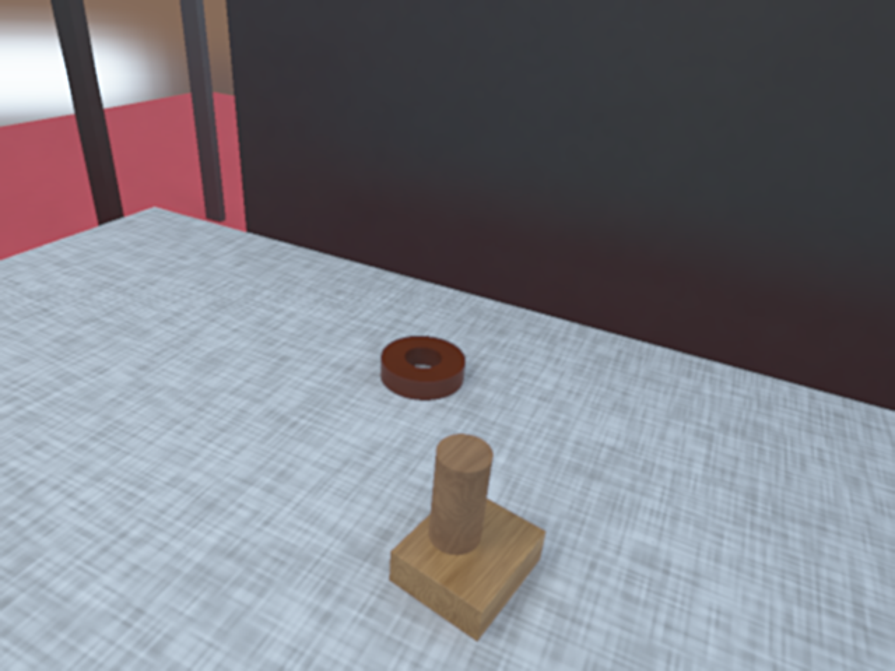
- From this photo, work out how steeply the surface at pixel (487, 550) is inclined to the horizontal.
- Approximately 1 degree
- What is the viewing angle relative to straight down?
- Approximately 59 degrees
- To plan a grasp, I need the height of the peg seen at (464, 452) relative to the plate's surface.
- Approximately 6.1 centimetres
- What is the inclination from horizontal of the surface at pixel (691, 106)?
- Approximately 90 degrees
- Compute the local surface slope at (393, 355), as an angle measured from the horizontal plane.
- Approximately 0 degrees
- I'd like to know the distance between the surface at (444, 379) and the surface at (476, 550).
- Approximately 17.5 centimetres
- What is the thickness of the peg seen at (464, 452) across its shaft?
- Approximately 3.0 centimetres
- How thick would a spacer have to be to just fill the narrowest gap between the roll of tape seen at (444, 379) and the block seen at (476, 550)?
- Approximately 11.9 centimetres
